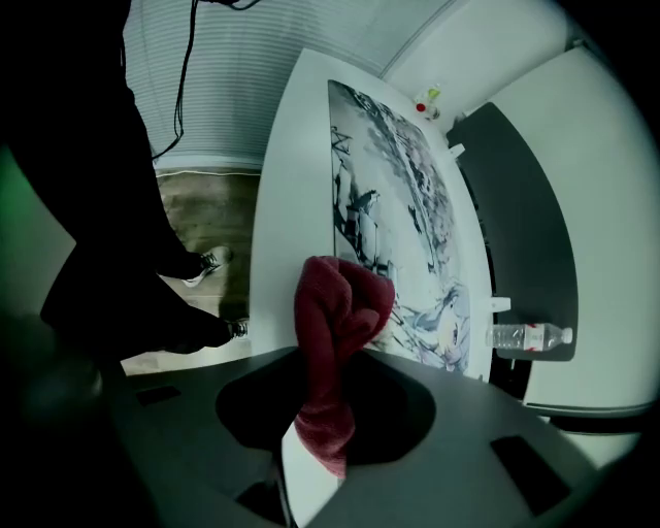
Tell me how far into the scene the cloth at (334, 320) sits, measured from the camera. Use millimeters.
Around 89 mm
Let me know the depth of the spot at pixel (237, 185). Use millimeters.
Around 849 mm
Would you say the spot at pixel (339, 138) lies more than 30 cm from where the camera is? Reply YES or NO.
NO
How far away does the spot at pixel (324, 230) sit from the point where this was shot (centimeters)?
Around 14.5 cm
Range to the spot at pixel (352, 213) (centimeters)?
Around 16.2 cm
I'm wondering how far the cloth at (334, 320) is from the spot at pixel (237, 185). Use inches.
Around 43.7 in
